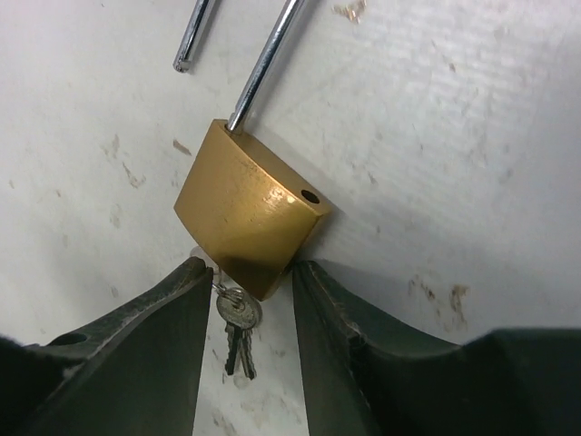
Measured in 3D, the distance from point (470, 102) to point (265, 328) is 5 inches.
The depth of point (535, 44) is 4 inches.
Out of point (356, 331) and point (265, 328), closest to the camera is point (356, 331).
